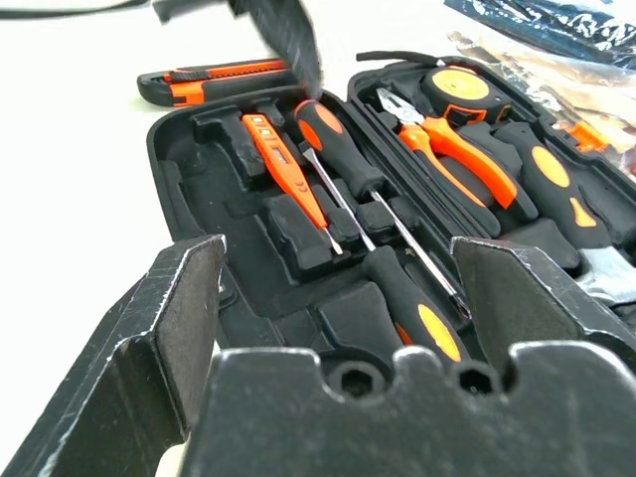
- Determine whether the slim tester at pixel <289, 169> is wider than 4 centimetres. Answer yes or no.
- no
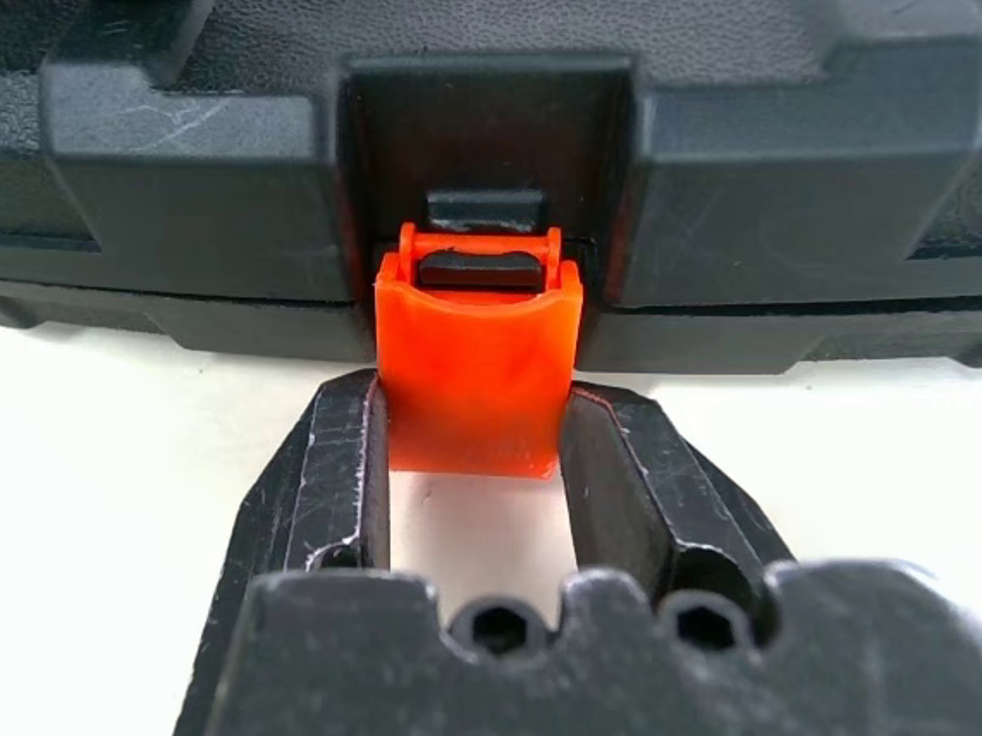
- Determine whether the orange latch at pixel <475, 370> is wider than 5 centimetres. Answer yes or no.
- no
